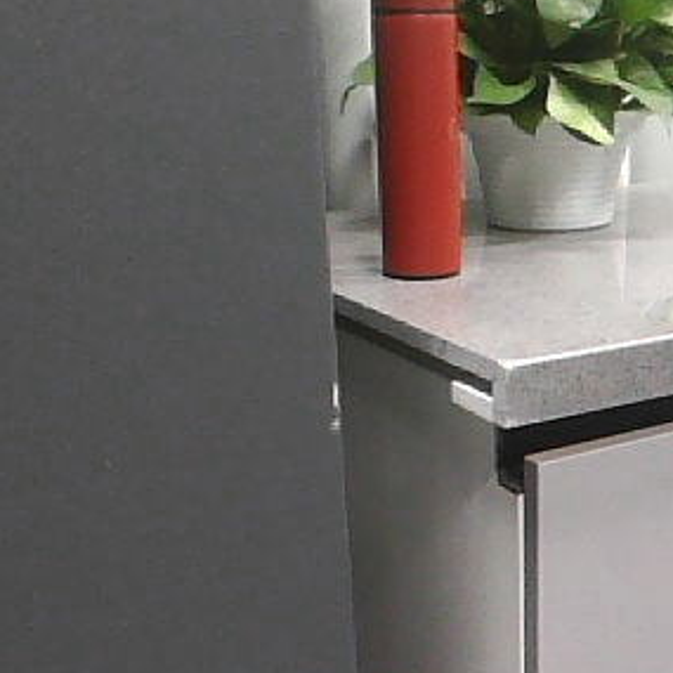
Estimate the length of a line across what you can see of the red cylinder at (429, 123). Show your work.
Real span ≈ 6.5 cm
Edges: (379, 125), (459, 122)
Span in pixels = sqrt((459 - 379)^2 + (125 - 122)^2) = 80 px
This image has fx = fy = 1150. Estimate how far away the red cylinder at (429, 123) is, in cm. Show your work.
Distance from the camera = focal length * real span / span in pixels = 1150 * 6.5 / 80 = 93.4 cm
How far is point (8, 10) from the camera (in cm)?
44.6
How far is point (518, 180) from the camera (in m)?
1.142
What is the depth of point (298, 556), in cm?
58.5
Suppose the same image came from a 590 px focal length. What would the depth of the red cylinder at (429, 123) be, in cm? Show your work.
Distance from the camera = focal length * real span / span in pixels = 590 * 6.5 / 80 = 47.9 cm
